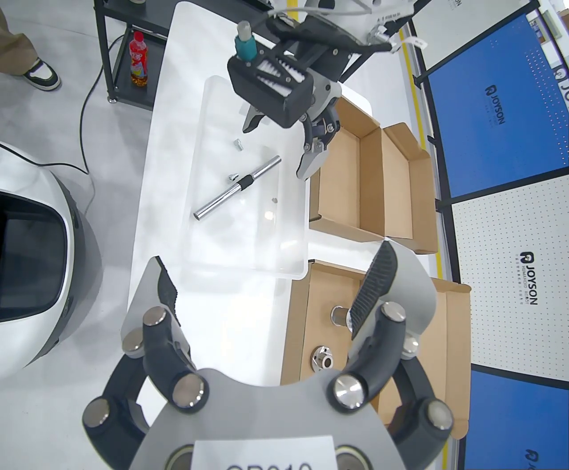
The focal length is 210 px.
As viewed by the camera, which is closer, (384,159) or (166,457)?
(166,457)

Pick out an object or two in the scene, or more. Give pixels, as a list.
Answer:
- clear plastic tray [253, 241]

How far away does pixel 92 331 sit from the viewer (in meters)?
0.75

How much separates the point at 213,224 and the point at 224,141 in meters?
0.16

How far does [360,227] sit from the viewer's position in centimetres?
55.2

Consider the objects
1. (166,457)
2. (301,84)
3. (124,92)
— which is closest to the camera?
(166,457)

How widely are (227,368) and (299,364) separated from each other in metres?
0.11

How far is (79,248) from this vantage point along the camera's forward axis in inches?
19.90

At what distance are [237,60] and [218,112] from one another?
0.27 metres

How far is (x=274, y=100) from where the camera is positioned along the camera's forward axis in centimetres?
15.3

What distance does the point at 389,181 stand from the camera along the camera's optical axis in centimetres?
57.5

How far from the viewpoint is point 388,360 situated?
0.208 feet

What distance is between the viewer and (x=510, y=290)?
1030 millimetres

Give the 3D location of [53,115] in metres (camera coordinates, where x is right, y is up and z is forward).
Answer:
(-0.892, 0.450, 0.759)

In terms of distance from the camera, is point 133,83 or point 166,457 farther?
point 133,83

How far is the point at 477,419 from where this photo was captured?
34.49 inches

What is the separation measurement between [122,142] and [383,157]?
1.03m

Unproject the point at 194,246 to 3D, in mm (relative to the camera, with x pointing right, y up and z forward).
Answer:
(-138, -28, 342)
